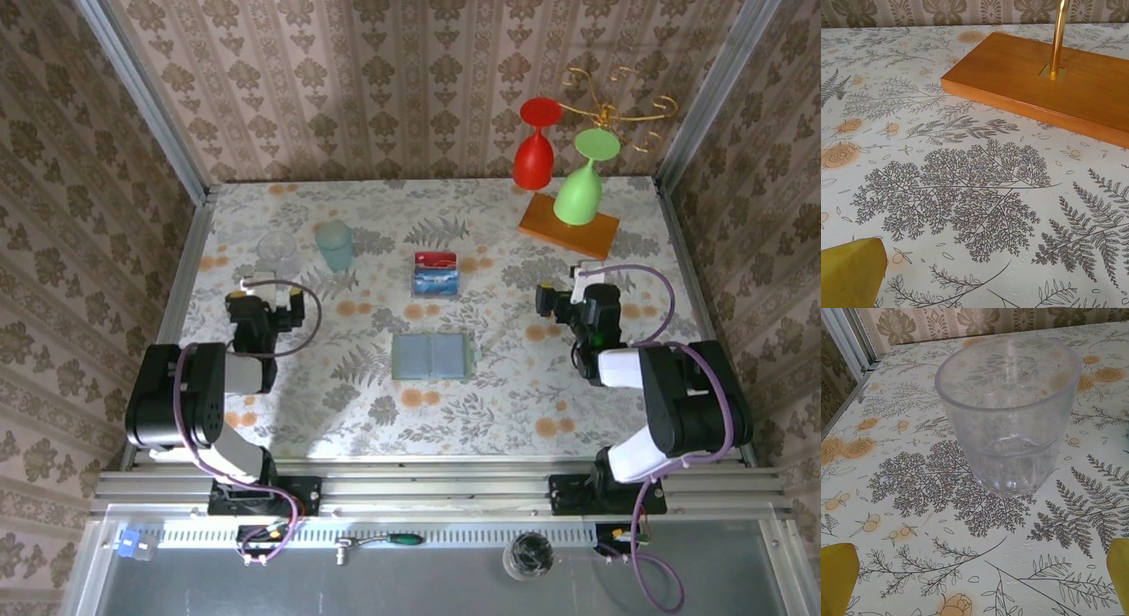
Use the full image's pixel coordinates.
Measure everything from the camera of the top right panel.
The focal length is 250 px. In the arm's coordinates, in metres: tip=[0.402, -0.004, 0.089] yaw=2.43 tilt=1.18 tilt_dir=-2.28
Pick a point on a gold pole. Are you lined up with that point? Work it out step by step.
Gold pole: pixel (1059, 32)
Where the gripper would land if lowered vertically: (1012, 297)
Error right in the image ≈ 0.052 m
Error up in the image ≈ 0.207 m
Image right, in the arm's axes = (cos(yaw), sin(yaw)) = (cos(2.43), sin(2.43)) = (-0.757, 0.653)
Image up, in the arm's axes = (-sin(yaw), cos(yaw)) = (-0.653, -0.757)
Move = error right × image right + error up × image up = 0.052 × (-0.757, 0.653) + 0.207 × (-0.653, -0.757) = (-0.175, -0.123) m
Target = tip + move = (0.402, -0.004) + (-0.175, -0.123) = (0.227, -0.127) m
Distance to move = √((-0.175)² + (-0.123)²) = 0.214 m
Lined up (within 0.02 m)? 0.214 ≥ 0.02, so no
